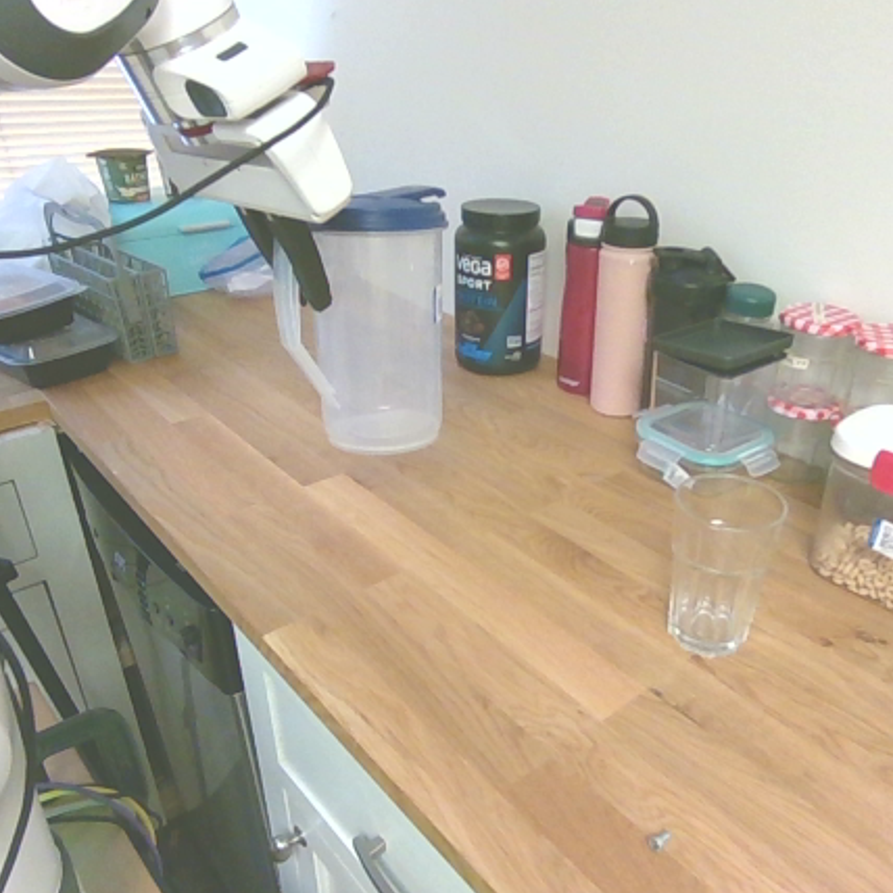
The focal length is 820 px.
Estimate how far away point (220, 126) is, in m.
0.532
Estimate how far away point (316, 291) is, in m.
0.668
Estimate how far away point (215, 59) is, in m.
0.511
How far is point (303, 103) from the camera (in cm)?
52.5
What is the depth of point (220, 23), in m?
0.516
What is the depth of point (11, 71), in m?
0.454
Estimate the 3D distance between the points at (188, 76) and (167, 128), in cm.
11.5
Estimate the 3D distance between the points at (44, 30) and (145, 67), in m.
0.105
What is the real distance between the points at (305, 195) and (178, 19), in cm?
12.3
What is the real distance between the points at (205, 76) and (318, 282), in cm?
18.8
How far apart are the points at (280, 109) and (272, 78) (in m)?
0.018
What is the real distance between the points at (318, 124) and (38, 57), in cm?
15.9
